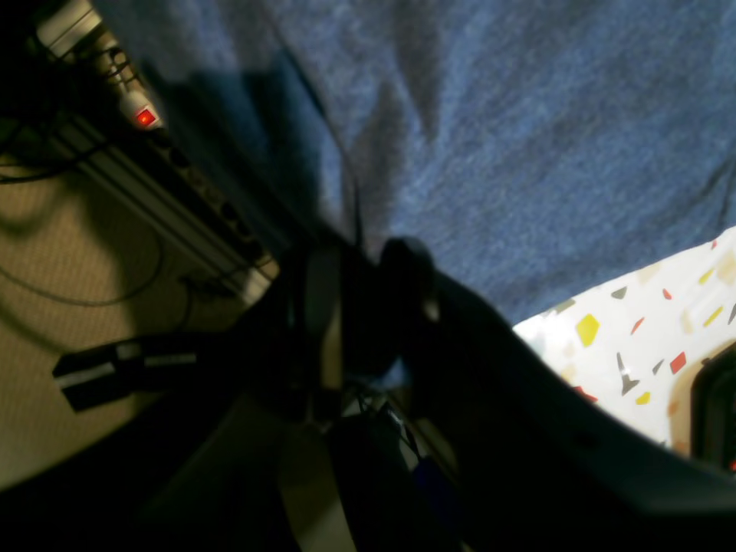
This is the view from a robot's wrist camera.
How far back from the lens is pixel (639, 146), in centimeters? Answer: about 14.1 centimeters
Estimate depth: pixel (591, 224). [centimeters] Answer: about 14.3 centimeters
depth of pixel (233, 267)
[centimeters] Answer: about 82.6 centimeters
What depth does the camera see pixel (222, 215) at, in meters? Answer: about 0.785 meters
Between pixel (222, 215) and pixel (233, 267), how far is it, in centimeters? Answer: about 10.7 centimeters
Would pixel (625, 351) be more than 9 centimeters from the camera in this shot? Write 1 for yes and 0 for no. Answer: 1
